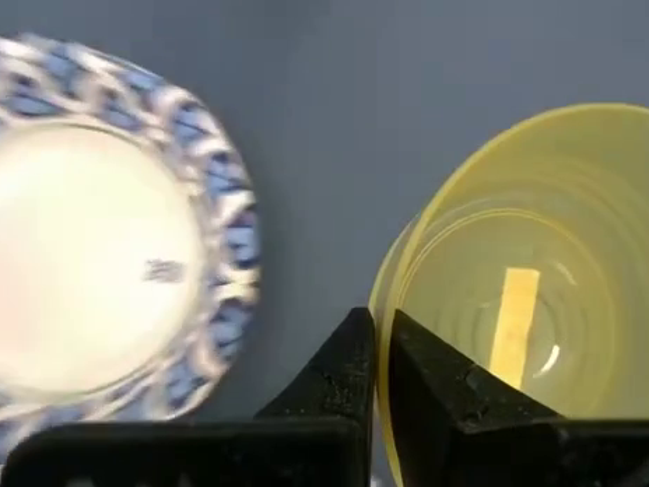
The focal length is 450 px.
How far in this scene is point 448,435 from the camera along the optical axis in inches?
2.36

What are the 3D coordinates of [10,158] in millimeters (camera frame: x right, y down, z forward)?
(-147, -39, 213)

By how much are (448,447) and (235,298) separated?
14.7 centimetres

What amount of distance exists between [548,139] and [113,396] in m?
0.197

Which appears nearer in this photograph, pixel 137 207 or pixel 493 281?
pixel 493 281

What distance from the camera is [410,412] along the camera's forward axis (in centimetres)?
7.7

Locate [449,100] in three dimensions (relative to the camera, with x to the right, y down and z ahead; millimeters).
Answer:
(77, -89, 279)

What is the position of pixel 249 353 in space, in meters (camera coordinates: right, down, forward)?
(-0.040, 0.059, 0.242)

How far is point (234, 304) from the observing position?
7.75 inches

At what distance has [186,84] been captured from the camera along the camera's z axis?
261mm

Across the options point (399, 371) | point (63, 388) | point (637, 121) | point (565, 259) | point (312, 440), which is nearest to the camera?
point (312, 440)

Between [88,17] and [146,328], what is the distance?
0.593 ft

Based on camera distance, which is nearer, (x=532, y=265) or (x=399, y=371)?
(x=399, y=371)

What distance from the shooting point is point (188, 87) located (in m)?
0.261

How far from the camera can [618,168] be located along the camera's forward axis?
0.424 feet

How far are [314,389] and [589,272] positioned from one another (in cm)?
12.1

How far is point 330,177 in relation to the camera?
0.864 feet

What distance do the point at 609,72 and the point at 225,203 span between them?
0.266 metres

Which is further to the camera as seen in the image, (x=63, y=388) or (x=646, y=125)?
(x=63, y=388)

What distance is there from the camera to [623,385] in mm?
146

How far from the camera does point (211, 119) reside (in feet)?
0.661

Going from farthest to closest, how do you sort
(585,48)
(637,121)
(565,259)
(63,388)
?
(585,48) > (63,388) > (565,259) > (637,121)

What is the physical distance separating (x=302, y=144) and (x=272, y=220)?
48 millimetres
